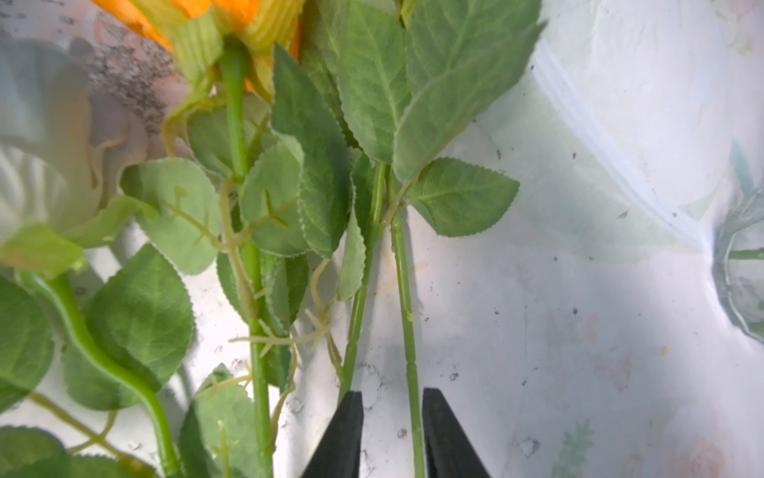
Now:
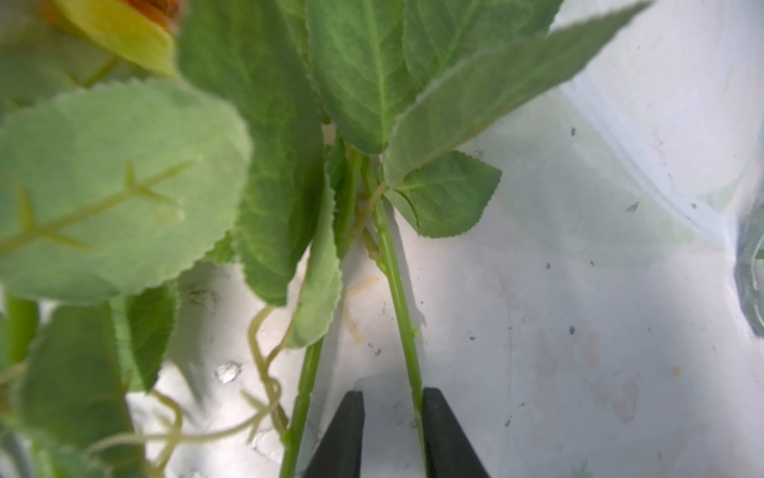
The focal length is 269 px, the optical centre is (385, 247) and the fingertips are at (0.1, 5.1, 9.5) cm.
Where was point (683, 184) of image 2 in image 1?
[665, 197]
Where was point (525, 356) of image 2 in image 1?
[538, 329]
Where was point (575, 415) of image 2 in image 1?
[579, 381]
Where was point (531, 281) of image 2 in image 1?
[541, 270]
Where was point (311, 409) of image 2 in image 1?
[358, 356]
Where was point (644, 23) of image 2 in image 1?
[629, 72]
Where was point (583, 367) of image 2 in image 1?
[584, 342]
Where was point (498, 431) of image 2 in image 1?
[516, 389]
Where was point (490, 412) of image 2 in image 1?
[510, 373]
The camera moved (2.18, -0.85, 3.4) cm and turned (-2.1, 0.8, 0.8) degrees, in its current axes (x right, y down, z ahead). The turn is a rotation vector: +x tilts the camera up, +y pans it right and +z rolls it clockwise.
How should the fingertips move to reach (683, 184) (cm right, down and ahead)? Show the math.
Same point in image 1: (665, 197)
Lens distortion: small
Corrected for the turn = (665, 197) rotated by (2.1, -0.8, -0.8) degrees = (659, 184)
Disparity in x = 659 - 683 = -24 px
Pixels from centre = 659 - 385 = 274 px
Depth = (focal length · move right - pixels from centre · move ahead) / disparity = (269 · 2.18 - 274 · 3.4) / (-24) = (586.42 - 931.6) / (-24) = -345.18 / (-24) = 14.4 cm
Right of the camera ≈ 16.0 cm
Down from the camera ≈ -3.2 cm
From the fingertips = (right, down, depth) - fingertips = (16.0, -3.2, 14.4) - (0.1, 5.1, 9.5) = (15.9, -8.3, 4.9) cm
If I closed now, would that point be between the fingertips? no
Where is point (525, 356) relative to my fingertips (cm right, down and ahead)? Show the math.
Same point in image 1: (538, 329)
Lens distortion: small
Corrected for the turn = (538, 329) rotated by (2.1, -0.8, -0.8) degrees = (533, 316)
Disparity in y = 316 - 356 = -40 px
Pixels from centre = 316 - 247 = 69 px
Depth = (focal length · move down - pixels from centre · move ahead) / disparity = (269 · (-0.85) - 69 · 3.4) / (-40) = (-228.65 - 234.6) / (-40) = -463.25 / (-40) = 11.6 cm
Right of the camera ≈ 6.1 cm
Down from the camera ≈ 4.4 cm
From the fingertips = (right, down, depth) - fingertips = (6.1, 4.4, 11.6) - (0.1, 5.1, 9.5) = (6.0, -0.7, 2.1) cm
If I closed now, would that point be between the fingertips? no
